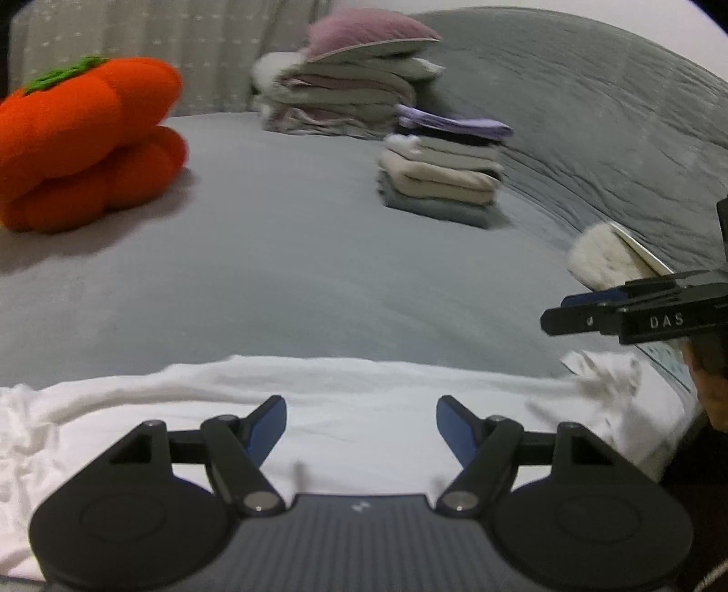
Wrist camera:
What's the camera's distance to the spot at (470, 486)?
It's 66 millimetres away.
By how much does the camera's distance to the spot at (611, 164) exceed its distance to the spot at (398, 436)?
Depth difference is 379 millimetres.
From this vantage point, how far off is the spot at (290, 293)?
Maybe 320 millimetres.
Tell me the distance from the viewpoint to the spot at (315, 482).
Looks like 184 millimetres.
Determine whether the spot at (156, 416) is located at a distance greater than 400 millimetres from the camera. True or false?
false
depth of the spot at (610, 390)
Around 289 millimetres.
